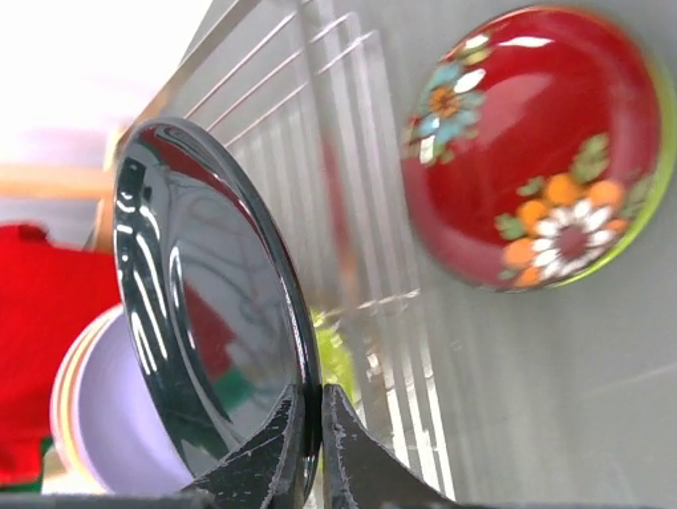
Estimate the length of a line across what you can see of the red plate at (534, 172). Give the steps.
Physical size ≈ 15.7 cm
Opposite edges: (404, 148), (661, 148)
Apparent size = 661 − 404 = 257 px
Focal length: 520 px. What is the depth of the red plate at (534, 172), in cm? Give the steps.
Depth = focal length × physical size / apparent size = 520 × 15.7 / 257 = 31.8 cm
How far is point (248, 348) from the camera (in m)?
0.184
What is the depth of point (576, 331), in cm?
30.8
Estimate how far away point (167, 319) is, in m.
0.224
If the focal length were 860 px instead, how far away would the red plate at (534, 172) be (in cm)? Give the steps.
Depth = focal length × physical size / apparent size = 860 × 15.7 / 257 = 52.5 cm
